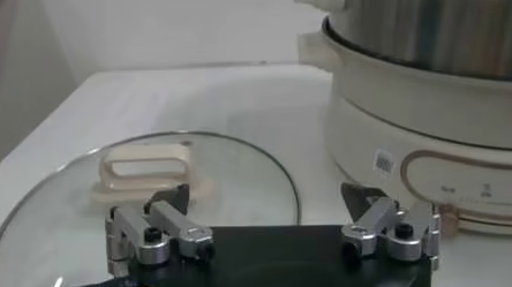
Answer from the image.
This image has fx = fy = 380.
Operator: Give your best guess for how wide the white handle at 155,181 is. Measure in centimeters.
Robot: 4.2
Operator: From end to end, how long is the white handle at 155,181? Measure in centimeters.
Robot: 8.5
